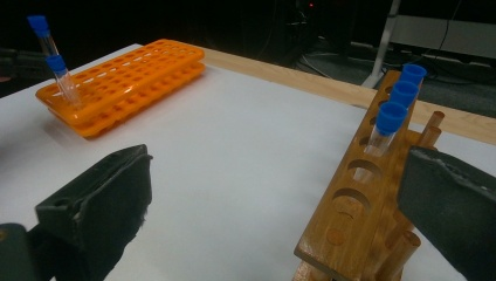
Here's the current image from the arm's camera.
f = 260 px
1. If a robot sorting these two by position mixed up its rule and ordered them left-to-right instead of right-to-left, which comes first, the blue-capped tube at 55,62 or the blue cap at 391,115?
the blue-capped tube
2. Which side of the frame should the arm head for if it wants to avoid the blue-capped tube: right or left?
right
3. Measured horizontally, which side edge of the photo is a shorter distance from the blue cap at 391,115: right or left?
right
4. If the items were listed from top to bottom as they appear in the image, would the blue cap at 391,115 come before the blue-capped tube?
no
